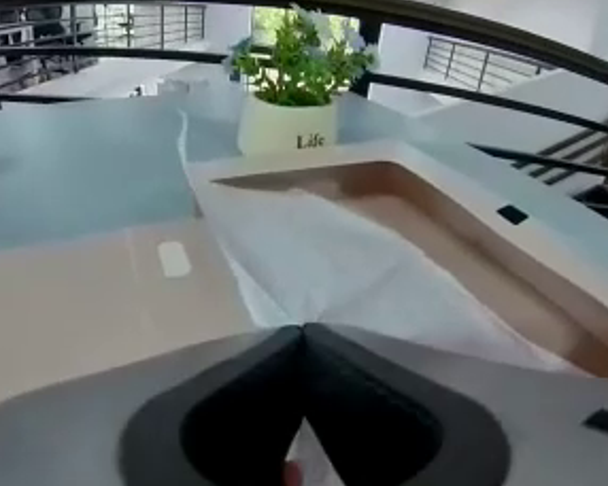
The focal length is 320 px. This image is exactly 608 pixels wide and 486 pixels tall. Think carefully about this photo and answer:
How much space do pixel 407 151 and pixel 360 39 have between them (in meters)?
0.13

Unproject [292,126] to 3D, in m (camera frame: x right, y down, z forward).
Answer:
(-0.013, -0.129, 0.339)

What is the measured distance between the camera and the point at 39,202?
252 millimetres

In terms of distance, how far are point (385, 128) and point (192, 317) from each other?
0.49 m

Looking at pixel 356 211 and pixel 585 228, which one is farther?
pixel 585 228

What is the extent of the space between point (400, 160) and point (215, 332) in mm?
235

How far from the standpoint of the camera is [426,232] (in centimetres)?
28.0

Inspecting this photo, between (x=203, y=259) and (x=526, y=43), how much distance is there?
1078 mm

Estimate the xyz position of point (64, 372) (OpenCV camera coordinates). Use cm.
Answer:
(-12.9, 7.7, 15.3)

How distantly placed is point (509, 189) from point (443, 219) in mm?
227

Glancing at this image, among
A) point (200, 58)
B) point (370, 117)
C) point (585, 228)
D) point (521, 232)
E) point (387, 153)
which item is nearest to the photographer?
point (521, 232)

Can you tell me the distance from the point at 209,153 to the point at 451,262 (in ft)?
0.96

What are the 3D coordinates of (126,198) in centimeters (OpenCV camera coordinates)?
(-16.8, -3.7, 28.0)

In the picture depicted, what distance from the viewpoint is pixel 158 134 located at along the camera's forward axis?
0.40 m

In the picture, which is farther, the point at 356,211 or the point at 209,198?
the point at 356,211

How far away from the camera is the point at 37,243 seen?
0.22 metres

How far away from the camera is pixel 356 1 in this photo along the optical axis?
679 millimetres

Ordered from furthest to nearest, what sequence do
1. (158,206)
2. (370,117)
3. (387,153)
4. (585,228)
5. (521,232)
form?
(370,117) > (585,228) > (387,153) > (158,206) > (521,232)

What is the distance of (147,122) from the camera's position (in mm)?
433

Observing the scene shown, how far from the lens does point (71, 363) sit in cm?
15.8

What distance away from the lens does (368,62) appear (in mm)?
357

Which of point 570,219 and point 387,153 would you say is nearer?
point 387,153

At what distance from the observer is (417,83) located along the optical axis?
2.806ft
